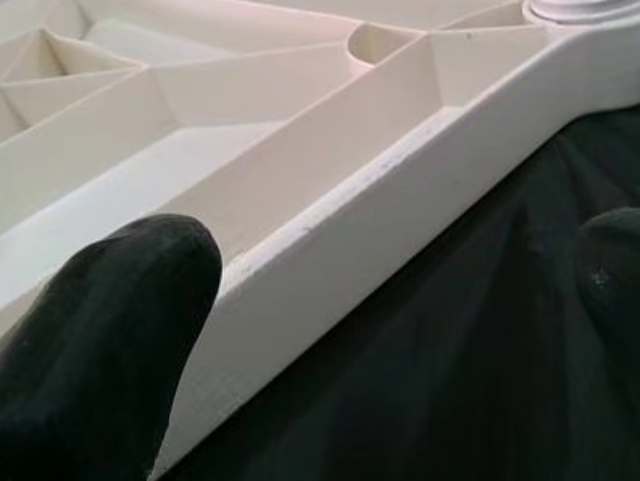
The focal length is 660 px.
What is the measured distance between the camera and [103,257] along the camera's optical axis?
0.08 metres

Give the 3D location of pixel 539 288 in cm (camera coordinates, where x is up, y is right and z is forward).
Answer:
(-1.2, 5.7, 16.8)

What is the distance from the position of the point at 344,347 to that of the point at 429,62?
0.11 meters

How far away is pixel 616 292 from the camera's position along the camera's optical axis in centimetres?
8.7

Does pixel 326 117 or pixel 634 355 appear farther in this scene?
pixel 326 117

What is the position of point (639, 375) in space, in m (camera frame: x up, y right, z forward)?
(-0.017, 0.041, 0.084)

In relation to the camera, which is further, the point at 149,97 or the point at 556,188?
the point at 149,97

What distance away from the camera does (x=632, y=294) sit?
8.3 centimetres

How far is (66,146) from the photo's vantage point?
0.26m

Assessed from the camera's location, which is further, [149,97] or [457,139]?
[149,97]

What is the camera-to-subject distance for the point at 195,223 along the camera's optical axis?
9.6 centimetres

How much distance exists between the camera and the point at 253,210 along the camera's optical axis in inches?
7.85

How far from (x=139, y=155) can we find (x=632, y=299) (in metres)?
0.23

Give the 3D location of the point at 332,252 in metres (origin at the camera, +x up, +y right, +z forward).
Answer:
(-0.003, 0.003, 0.167)

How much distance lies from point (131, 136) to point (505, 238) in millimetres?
166

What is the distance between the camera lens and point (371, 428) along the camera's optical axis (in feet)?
0.50

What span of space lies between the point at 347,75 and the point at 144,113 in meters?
0.09

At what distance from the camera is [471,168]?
19.1cm

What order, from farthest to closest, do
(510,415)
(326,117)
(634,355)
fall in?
1. (326,117)
2. (510,415)
3. (634,355)

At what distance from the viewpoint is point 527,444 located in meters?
0.14

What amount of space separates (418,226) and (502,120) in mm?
43

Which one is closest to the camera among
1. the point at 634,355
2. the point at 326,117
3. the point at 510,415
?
the point at 634,355

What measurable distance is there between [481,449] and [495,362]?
2.3cm
